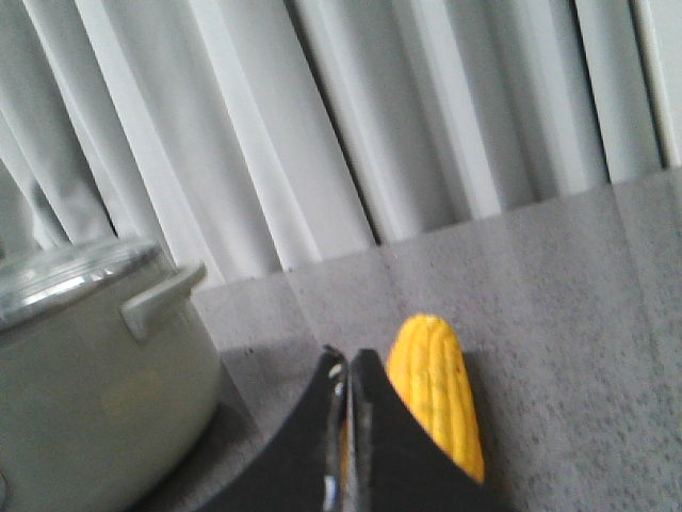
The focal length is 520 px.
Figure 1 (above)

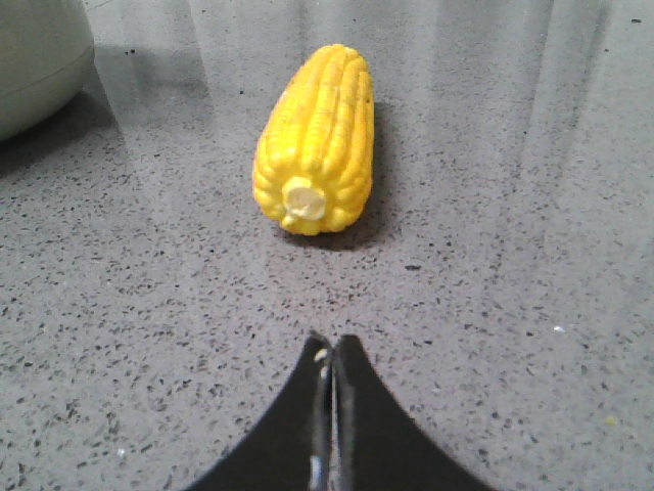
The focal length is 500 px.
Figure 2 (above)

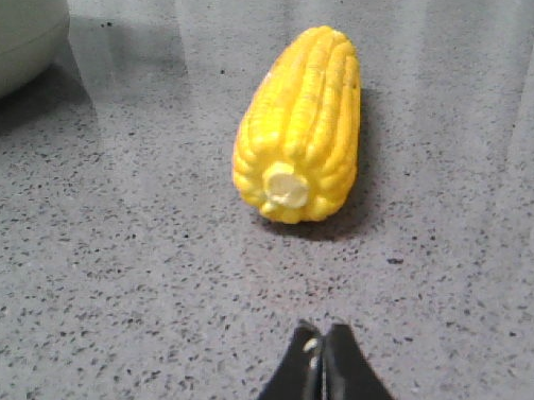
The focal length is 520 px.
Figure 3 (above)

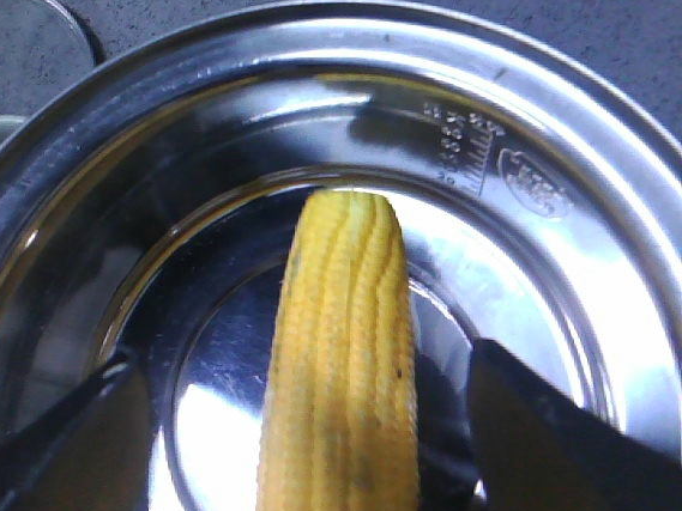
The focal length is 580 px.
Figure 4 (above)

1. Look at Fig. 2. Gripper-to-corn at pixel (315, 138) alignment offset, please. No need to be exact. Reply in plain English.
Move 1 centimeter to the left and 4 centimeters up.
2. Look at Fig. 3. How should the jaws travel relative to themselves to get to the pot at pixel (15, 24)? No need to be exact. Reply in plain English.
The pot at pixel (15, 24) is 16 centimeters to the left, 7 centimeters up and 20 centimeters forward.
